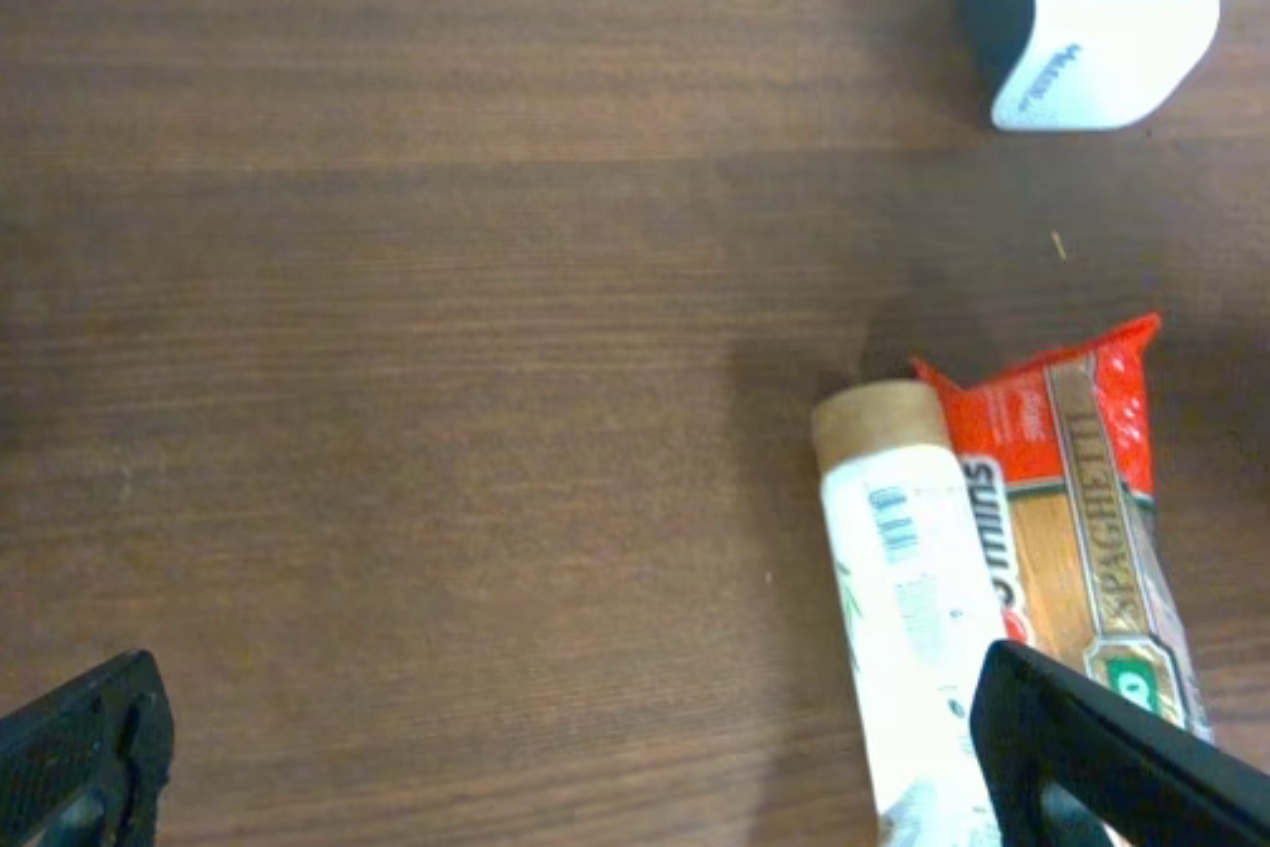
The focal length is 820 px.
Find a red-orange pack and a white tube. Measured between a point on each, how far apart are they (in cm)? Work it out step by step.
Red-orange pack: pixel (1046, 424), depth ≈ 29.4 cm
White tube: pixel (923, 626), depth ≈ 27.0 cm
Difference across the image ≈ 8.6 cm
Depth difference = 29.4 − 27.0 = 2.4 cm
Total distance = √(difference across the image² + depth difference²) = √(8.6² + 2.4²) = 8.9 cm
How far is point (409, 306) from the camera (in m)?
0.340
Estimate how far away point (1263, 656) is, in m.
0.319
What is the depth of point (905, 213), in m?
0.381
